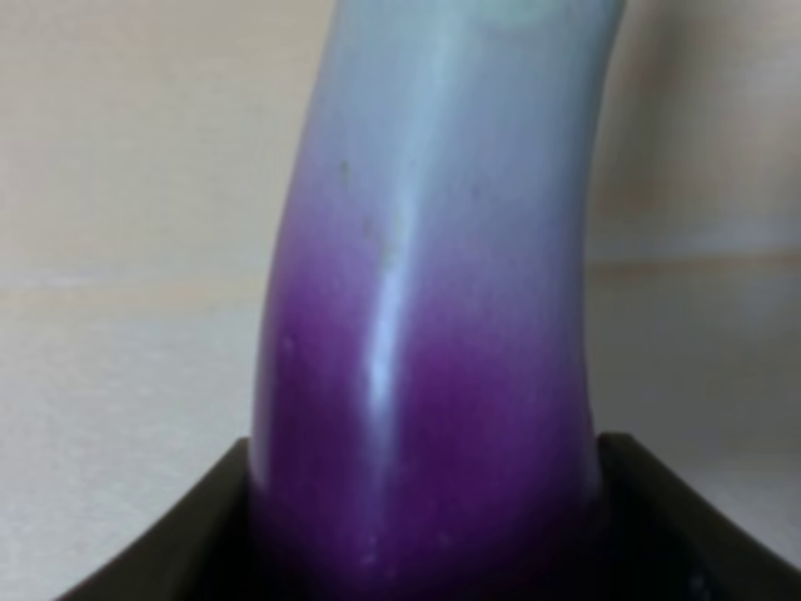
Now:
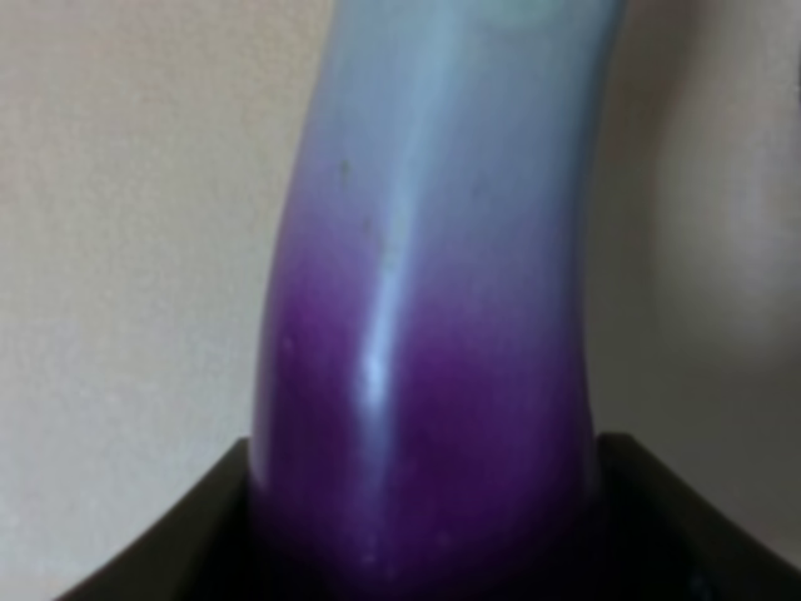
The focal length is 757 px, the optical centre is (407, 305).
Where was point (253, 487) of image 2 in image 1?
on the gripper
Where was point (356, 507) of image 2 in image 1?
moved
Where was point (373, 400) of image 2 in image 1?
moved
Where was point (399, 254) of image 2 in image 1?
moved
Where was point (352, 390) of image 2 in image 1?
moved
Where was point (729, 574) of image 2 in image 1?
on the gripper
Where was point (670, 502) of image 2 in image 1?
on the gripper
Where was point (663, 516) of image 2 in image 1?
on the gripper
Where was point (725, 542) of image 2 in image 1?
on the gripper
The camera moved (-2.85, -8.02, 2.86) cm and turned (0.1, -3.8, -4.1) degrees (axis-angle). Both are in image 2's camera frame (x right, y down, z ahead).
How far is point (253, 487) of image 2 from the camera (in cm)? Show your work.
Same point in image 1: it moves with the camera, so can't triangulate
Depth ≈ 10.3 cm
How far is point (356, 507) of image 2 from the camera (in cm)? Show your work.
Same point in image 1: it moved, so can't triangulate
Depth ≈ 9.4 cm
